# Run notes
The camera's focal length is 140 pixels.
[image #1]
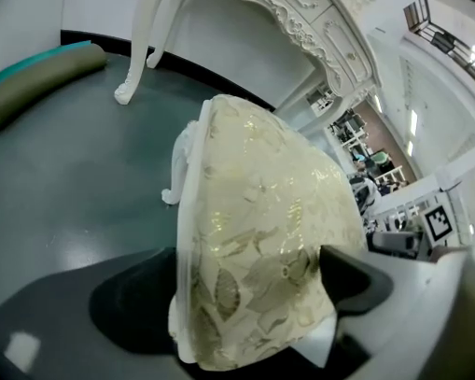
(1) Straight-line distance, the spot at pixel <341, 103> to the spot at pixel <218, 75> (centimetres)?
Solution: ~75.4 cm
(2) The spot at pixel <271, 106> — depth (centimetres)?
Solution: ~99.6 cm
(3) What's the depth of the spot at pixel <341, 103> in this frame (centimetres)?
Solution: ~52.6 cm
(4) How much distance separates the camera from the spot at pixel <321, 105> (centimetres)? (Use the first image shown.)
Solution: ~303.7 cm
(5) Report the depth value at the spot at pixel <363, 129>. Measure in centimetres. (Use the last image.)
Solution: ~378.9 cm
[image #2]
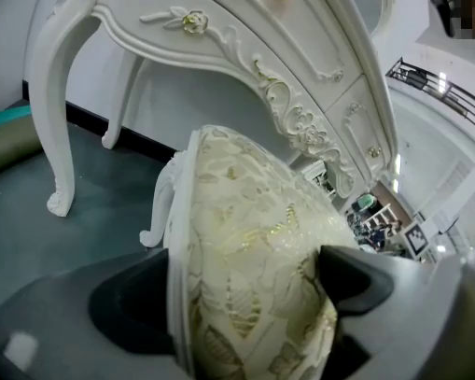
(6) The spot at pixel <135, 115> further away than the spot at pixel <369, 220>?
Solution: No
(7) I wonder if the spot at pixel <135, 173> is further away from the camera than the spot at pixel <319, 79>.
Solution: Yes
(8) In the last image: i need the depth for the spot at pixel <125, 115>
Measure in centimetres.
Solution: ~49.1 cm
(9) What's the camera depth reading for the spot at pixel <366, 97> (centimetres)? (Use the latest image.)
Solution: ~18.1 cm
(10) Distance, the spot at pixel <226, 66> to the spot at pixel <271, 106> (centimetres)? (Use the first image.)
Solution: ~47.4 cm
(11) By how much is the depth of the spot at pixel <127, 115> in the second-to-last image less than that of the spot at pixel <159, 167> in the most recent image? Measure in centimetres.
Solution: 22.3 cm
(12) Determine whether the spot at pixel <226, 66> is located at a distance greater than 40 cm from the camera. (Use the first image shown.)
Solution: Yes
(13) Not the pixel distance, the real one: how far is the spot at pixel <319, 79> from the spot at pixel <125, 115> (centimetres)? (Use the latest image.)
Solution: ~73.1 cm
